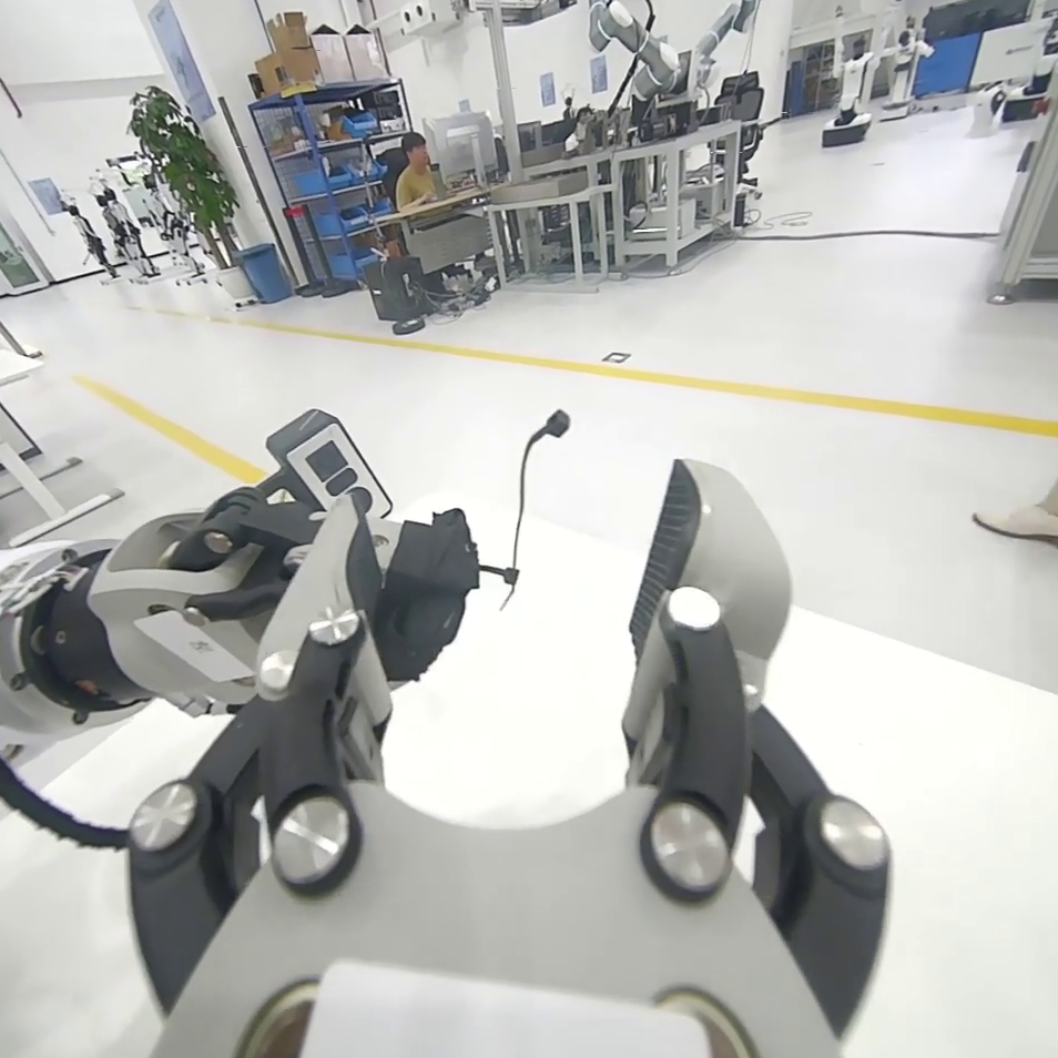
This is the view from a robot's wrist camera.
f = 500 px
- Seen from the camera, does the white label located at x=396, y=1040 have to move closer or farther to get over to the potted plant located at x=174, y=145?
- farther
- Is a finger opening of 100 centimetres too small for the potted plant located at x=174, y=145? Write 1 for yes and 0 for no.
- 0
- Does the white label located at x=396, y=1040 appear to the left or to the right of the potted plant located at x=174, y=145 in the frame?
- right
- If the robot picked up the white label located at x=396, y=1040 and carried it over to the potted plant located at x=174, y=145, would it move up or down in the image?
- up
